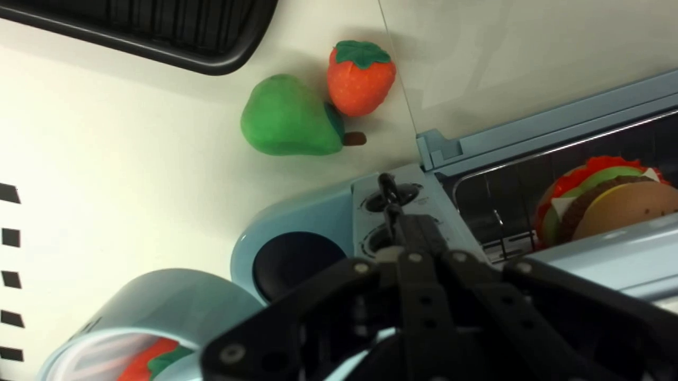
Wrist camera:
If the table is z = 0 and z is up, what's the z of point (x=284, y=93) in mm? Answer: It's 50 millimeters up.
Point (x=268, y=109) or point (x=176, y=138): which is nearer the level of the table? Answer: It's point (x=176, y=138).
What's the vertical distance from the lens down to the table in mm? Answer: It's 336 millimeters up.
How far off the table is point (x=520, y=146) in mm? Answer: It's 37 millimeters up.
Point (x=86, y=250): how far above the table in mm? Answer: It's 0 millimeters up.
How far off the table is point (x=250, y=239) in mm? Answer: It's 24 millimeters up.
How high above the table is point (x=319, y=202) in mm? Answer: Its height is 25 millimeters.
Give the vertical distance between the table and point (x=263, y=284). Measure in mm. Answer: It's 29 millimeters up.
